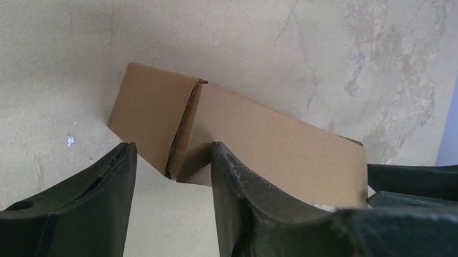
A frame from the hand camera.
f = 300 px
### To get my fingers lined up with the cardboard at pixel (178, 112), which way and how far do I move sideways?
0.003 m to the right

